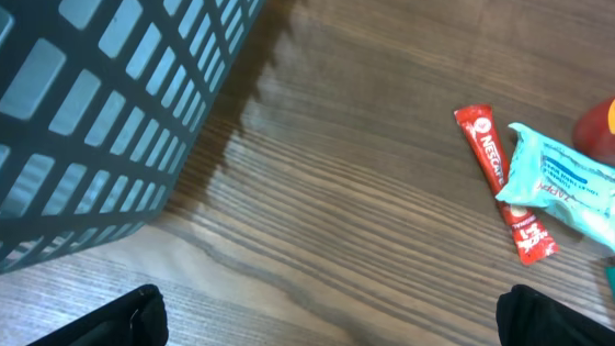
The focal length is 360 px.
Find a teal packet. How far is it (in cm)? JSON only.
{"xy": [559, 182], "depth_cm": 30.2}
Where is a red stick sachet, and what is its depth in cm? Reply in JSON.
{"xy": [537, 246], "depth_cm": 31.7}
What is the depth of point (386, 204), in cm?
32.6
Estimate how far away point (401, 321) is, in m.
0.311
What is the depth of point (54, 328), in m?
0.295
